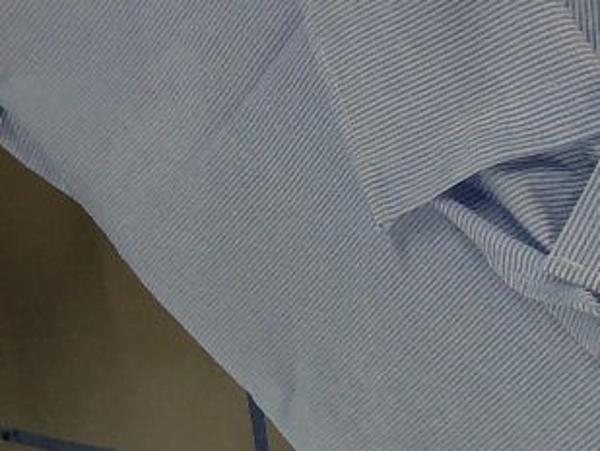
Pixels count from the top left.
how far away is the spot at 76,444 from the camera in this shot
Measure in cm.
61.9 centimetres.
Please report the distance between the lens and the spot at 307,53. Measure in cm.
40.8 centimetres.
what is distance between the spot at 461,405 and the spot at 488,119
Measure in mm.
133 millimetres.
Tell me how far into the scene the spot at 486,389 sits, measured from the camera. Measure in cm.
38.7 centimetres.
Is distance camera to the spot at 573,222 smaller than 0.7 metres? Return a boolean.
True
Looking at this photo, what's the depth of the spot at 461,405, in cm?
39.6 centimetres.
